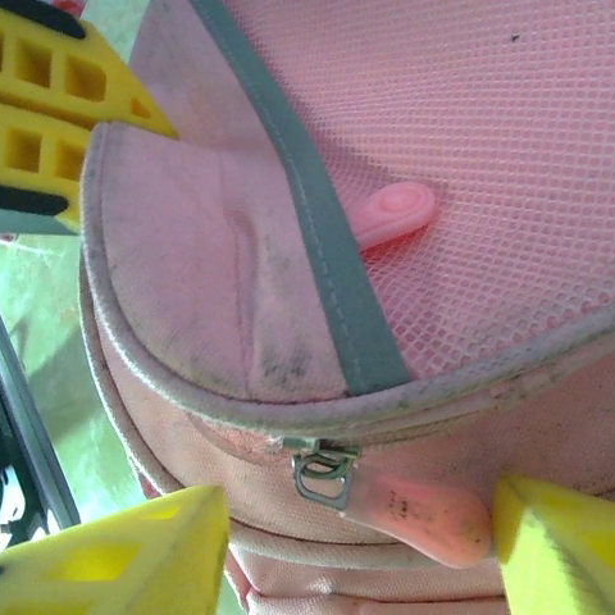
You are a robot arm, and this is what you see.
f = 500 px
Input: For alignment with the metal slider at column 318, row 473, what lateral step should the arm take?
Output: 0.007 m to the left
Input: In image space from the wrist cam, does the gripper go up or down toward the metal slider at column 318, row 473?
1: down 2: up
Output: 2
